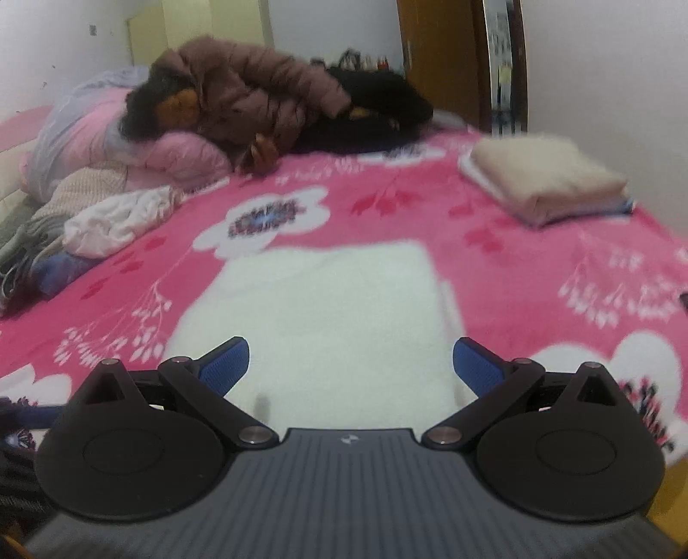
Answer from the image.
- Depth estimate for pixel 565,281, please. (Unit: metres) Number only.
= 0.294
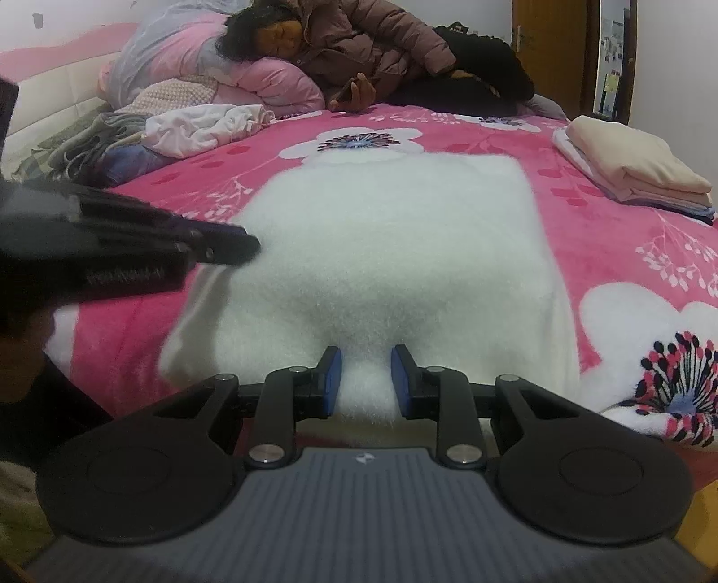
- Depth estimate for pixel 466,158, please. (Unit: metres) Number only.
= 0.241
